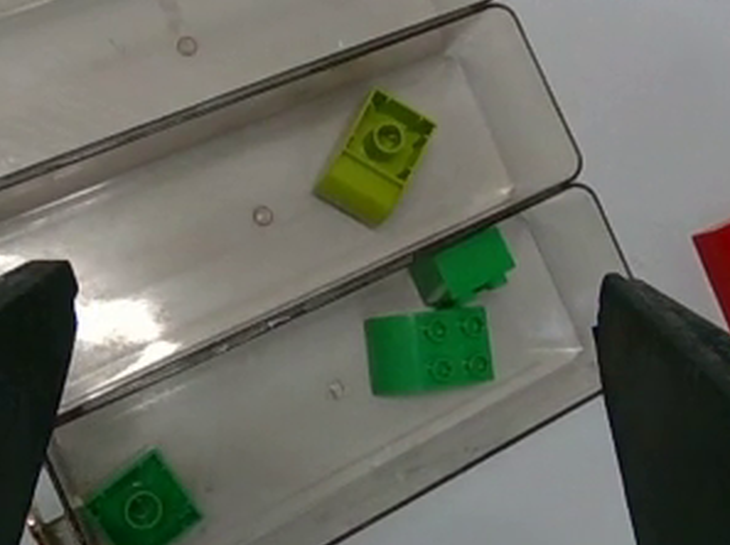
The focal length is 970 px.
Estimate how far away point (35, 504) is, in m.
0.354
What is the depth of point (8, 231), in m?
0.374
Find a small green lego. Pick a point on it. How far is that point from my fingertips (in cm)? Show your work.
Where the fingertips would meet: pixel (329, 291), depth ≈ 14.9 cm
Small green lego: pixel (372, 168), depth ≈ 39.6 cm
Ahead = object depth - fingertip depth = 39.6 - 14.9 = 24.7 cm
Right of the fingertips ≈ 0.8 cm
Down from the fingertips ≈ -2.3 cm
Total distance = √(ahead² + right² + down²) = √(24.7² + 0.8² + (-2.3)²) = 24.8 cm
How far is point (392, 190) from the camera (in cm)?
40.0
